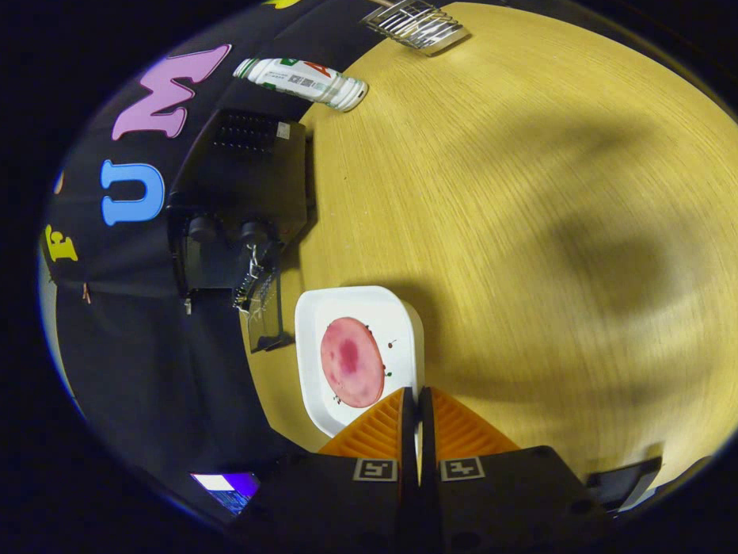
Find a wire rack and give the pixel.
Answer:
(413,22)

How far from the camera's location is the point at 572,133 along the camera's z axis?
94mm

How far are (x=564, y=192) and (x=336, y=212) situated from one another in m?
0.235

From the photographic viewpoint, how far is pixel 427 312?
7.61 inches

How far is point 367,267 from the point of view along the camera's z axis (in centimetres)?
24.8

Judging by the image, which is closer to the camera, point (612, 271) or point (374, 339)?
point (612, 271)

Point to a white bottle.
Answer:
(302, 82)

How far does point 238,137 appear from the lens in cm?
28.6

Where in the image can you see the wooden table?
(540, 227)

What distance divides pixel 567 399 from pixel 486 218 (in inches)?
5.68

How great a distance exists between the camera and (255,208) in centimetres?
27.5

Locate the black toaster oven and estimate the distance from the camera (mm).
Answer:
(243, 175), 276 mm

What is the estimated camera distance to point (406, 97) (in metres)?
0.204

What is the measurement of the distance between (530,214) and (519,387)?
0.126 metres

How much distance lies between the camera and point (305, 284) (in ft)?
1.203

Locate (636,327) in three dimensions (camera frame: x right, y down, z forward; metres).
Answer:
(0.135, 0.030, 0.077)

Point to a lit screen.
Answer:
[227,484]

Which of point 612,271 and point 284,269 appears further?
point 284,269

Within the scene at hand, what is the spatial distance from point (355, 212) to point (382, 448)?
236 mm

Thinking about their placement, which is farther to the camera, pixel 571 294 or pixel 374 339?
pixel 374 339

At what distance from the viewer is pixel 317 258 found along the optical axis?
0.329m

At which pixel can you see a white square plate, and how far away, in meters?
(389,314), 0.183 meters

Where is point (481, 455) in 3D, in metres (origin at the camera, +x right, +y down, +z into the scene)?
(0.036, 0.074, 0.065)
